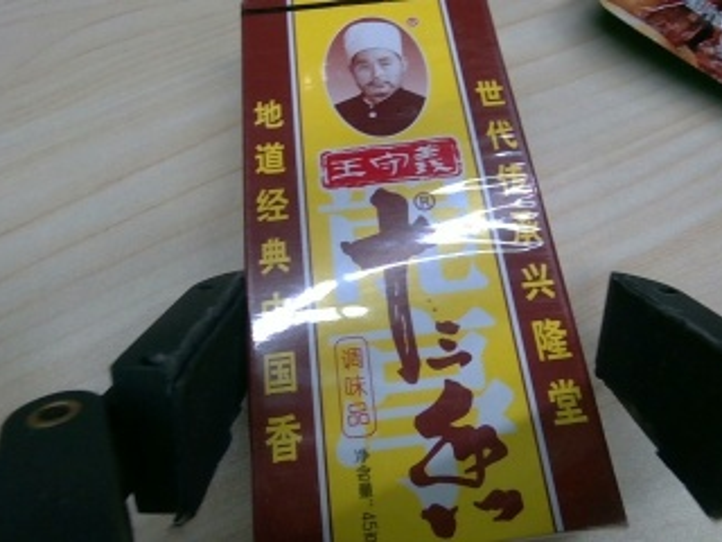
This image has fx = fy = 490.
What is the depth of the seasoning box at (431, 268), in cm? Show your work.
Actual size: about 5.7 cm
Opposite edges: (250, 274), (559, 265)
Size in the image = sqrt((559 - 250)^2 + (274 - 265)^2) = 309 px
Depth = focal length * actual size / size in the image = 490 * 5.7 / 309 = 9.0 cm
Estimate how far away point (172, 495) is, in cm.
6.4
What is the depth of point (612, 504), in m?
0.076
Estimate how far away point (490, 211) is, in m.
0.094
